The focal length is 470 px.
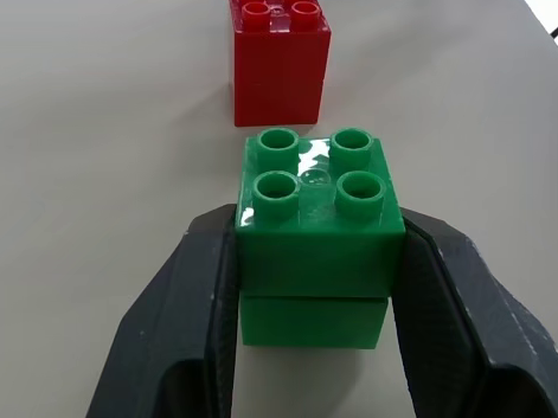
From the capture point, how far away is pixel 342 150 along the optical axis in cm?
9.6

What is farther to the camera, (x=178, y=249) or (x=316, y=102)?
(x=316, y=102)

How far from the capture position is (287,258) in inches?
3.56

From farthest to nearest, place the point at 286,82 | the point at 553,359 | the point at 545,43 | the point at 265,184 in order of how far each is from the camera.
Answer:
1. the point at 545,43
2. the point at 286,82
3. the point at 265,184
4. the point at 553,359

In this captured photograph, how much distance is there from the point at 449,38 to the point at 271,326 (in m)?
0.178

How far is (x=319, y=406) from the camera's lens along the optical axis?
0.314ft

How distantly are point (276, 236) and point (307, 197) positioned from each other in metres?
0.012

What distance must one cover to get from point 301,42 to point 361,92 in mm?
46

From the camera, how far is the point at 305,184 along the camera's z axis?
0.096m

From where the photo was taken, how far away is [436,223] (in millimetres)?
85

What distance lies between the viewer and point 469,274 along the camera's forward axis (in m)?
0.070

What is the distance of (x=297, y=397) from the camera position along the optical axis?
97mm

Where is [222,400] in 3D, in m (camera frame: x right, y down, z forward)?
(-0.008, 0.028, 0.068)

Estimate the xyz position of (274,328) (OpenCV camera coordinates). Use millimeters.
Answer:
(-1, 27, 105)

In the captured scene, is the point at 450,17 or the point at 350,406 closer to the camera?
the point at 350,406

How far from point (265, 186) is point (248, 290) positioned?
0.023 meters

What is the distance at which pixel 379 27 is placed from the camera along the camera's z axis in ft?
0.738

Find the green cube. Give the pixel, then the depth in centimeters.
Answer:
[315,225], 8.7 centimeters
